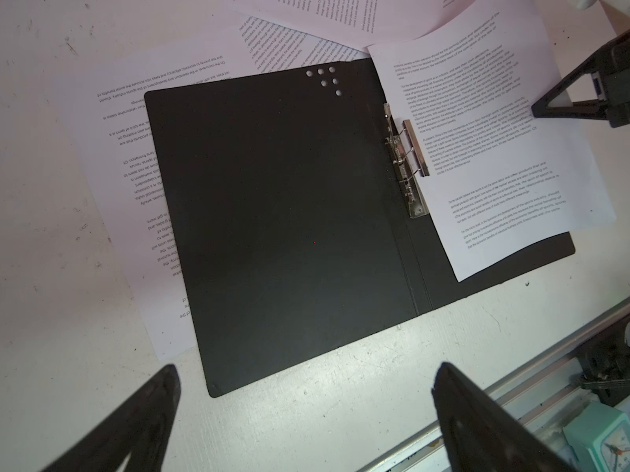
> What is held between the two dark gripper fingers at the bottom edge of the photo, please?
Nothing, they are open
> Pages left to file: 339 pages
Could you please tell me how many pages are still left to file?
There are 339 pages left to file.
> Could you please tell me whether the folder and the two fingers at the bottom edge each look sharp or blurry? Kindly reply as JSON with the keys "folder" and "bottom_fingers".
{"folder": "sharp", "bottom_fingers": "blurry"}
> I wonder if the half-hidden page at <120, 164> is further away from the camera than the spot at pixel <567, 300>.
no
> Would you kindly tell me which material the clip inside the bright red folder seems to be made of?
The folder is actually black rather than red, and its clip looks like metal.
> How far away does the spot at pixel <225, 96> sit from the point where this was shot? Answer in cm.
30.0cm
